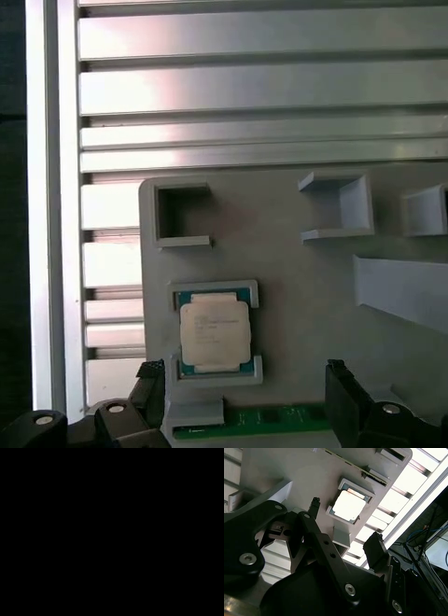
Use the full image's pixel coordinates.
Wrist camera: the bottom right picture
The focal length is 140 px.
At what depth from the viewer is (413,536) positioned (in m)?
1.154

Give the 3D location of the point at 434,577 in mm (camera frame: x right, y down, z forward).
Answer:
(763, 354, 1057)

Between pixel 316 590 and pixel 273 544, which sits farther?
pixel 273 544

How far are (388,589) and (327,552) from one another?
4.0 centimetres

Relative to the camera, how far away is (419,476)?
0.212 metres

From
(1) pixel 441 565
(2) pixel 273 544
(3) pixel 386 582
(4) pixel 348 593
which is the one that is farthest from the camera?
(1) pixel 441 565

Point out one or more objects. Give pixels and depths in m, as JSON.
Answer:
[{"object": "CPU", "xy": [347, 505], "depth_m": 0.219}, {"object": "tray", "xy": [276, 468], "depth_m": 0.208}]

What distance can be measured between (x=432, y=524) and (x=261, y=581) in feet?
4.647

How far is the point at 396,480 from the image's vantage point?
0.217 m

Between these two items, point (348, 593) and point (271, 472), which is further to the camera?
point (271, 472)

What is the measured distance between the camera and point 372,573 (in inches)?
3.64

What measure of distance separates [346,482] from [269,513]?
0.459ft

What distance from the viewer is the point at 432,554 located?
1210 mm

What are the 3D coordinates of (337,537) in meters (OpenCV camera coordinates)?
(0.003, 0.011, 0.239)

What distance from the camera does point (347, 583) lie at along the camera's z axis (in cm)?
6.6

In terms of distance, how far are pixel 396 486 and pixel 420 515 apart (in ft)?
3.715

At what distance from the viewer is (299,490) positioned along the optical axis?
22.4 cm

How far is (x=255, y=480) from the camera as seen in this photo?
219 millimetres
